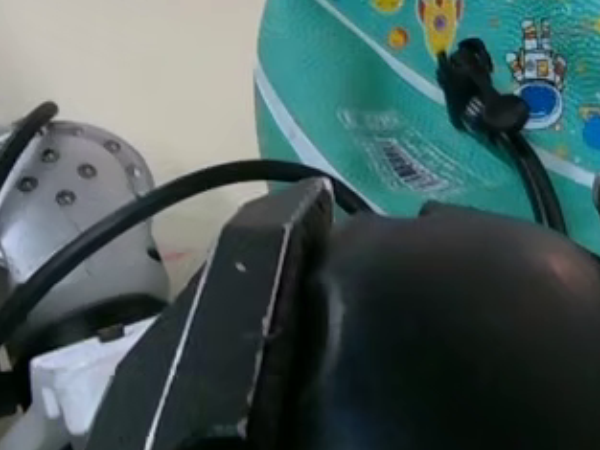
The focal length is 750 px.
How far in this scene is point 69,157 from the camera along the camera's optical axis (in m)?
0.251

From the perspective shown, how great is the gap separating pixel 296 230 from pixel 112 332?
14.4cm

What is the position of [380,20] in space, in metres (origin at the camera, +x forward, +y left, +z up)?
(0.263, -0.029, 0.073)

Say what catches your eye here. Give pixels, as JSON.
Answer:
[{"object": "black T-handle", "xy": [487, 410]}]

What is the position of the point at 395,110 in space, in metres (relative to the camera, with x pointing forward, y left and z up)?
(0.259, -0.033, 0.040)

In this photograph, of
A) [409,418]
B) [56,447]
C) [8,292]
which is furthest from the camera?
[8,292]

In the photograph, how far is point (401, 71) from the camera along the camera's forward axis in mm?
259

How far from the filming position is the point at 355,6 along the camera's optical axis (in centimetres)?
26.8

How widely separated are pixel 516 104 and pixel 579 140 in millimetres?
23

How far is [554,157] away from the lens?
23.0 centimetres

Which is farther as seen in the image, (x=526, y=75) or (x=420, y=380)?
(x=526, y=75)

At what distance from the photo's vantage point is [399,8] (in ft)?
0.849

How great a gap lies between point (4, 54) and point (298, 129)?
26.1 cm

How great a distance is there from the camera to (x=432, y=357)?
6.7cm

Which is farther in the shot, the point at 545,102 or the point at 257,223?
the point at 545,102

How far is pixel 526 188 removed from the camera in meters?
0.224

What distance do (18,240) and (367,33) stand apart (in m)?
0.133

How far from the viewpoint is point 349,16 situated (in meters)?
0.270
